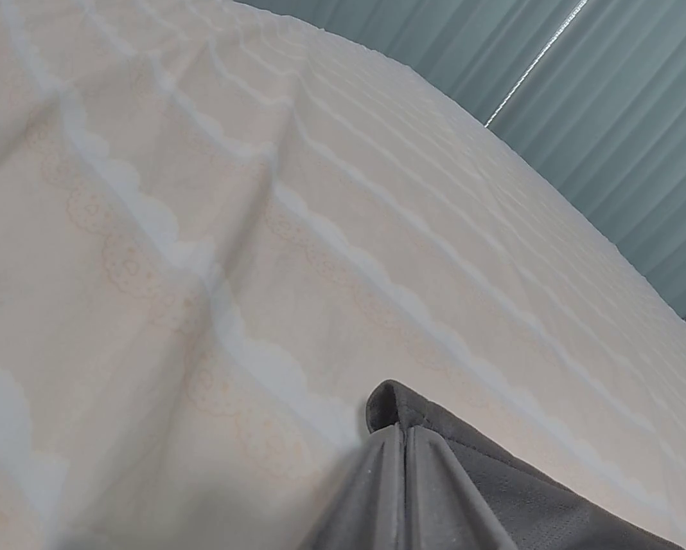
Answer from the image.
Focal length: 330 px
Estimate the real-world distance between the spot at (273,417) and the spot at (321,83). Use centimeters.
36.4 centimetres
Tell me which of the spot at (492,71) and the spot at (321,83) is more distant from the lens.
The spot at (492,71)
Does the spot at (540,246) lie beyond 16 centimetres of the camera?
Yes
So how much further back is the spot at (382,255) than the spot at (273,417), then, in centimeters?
8.4 centimetres
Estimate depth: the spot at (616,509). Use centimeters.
12.4 centimetres
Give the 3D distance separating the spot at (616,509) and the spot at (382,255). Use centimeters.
20.2 centimetres
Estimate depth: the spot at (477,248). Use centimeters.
25.6 centimetres
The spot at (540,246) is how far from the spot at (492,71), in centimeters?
114.9 centimetres
